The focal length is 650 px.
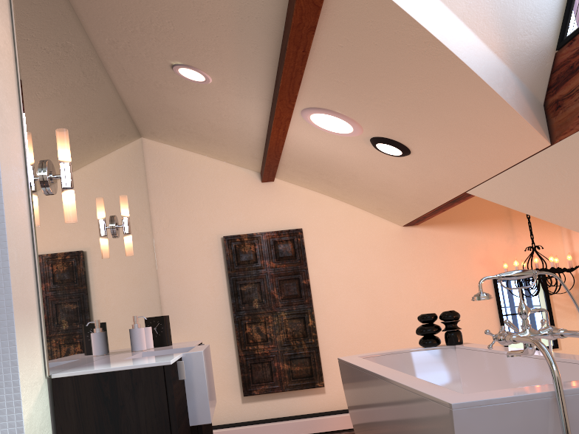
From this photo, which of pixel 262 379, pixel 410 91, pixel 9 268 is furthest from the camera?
pixel 262 379

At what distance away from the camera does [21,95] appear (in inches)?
82.9

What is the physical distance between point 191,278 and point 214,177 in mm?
853

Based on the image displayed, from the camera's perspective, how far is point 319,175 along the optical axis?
16.0 ft

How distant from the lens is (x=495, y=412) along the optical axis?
1835 millimetres

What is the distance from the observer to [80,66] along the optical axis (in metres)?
3.18

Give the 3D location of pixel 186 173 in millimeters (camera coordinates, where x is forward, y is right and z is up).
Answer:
(5391, -846, 359)

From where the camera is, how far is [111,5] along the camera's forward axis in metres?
3.07

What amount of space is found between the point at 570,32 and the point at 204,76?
1818 mm

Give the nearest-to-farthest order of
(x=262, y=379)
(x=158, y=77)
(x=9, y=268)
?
(x=9, y=268) < (x=158, y=77) < (x=262, y=379)

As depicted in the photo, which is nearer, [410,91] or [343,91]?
[410,91]

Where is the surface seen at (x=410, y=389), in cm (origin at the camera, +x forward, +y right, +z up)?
(225, 42, -60)

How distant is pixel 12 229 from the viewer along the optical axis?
185 cm

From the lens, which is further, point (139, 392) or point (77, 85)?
point (77, 85)

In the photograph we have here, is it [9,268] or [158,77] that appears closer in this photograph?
[9,268]

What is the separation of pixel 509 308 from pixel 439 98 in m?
3.02

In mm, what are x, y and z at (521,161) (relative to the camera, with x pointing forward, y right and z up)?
(3198, 1118, 267)

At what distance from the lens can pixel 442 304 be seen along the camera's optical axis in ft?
17.6

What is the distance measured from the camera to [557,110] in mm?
2842

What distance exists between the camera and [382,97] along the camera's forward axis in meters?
3.12

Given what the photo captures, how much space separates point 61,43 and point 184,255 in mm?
2663

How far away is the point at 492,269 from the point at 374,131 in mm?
2399

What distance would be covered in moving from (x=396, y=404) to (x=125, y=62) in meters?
2.43
